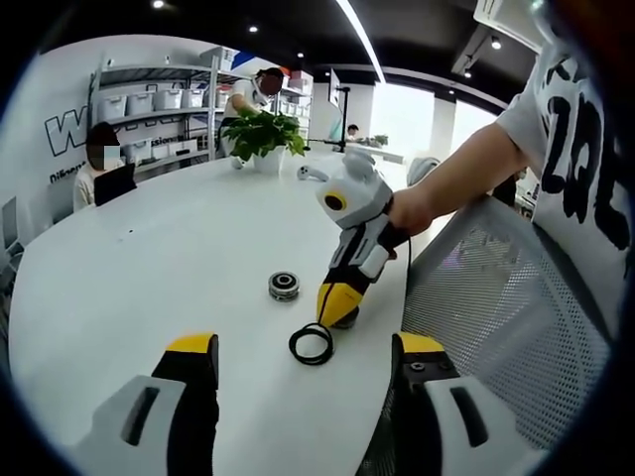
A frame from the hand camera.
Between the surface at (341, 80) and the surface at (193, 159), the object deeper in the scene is the surface at (341, 80).
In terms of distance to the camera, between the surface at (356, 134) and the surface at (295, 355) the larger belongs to the surface at (356, 134).
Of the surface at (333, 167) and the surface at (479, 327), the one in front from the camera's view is the surface at (479, 327).
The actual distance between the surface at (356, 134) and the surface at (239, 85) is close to 164.9 inches.
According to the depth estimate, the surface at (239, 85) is 46.4 inches from the camera.
